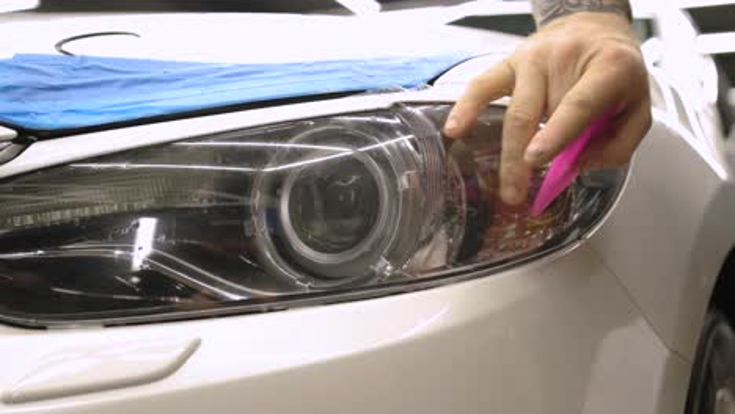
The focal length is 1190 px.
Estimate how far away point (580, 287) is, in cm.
83.8
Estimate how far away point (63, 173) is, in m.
0.81
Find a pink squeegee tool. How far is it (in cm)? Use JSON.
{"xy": [567, 165], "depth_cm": 79.8}
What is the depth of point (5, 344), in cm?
76.4
